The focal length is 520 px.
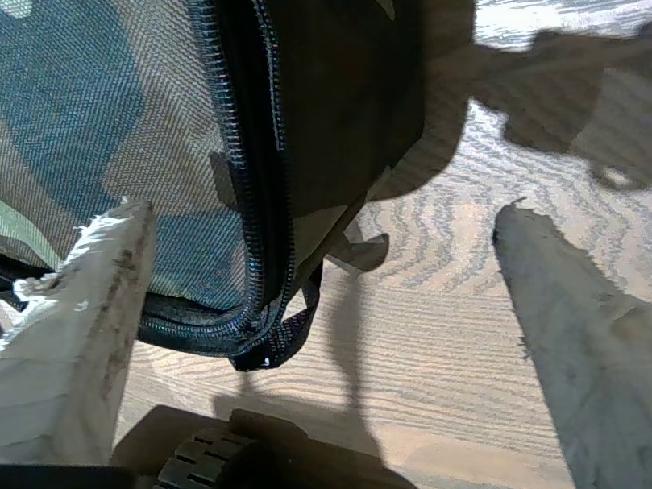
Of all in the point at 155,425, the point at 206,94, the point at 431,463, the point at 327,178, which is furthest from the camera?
the point at 155,425

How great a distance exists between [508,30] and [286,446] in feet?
1.29

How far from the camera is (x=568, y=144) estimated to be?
27.2 centimetres

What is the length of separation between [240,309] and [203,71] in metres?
0.08

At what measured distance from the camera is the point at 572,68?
0.26m

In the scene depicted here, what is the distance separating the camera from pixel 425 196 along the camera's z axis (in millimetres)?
314

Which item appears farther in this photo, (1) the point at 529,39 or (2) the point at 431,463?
(2) the point at 431,463

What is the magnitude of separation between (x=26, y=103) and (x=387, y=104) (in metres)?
0.14

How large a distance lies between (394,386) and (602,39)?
26.2cm

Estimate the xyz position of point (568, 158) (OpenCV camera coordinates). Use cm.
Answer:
(12.3, -4.4, 27.5)

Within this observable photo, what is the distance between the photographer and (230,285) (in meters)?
0.17

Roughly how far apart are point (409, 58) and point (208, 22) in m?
0.15

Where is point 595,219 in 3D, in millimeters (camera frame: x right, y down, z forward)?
(140, -13, 283)

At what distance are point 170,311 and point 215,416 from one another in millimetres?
358

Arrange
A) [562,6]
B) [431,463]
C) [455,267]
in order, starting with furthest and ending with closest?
1. [431,463]
2. [455,267]
3. [562,6]

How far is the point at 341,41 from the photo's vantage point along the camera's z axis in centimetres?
17.2

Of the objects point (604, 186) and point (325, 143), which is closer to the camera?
point (325, 143)

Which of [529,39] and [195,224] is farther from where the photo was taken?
[529,39]

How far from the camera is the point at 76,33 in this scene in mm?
135

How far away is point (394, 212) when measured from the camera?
0.33m

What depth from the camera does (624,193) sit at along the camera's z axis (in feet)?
0.89

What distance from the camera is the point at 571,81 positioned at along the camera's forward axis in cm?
25.9

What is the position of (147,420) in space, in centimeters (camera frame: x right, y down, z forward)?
(-20.2, 19.8, 56.6)
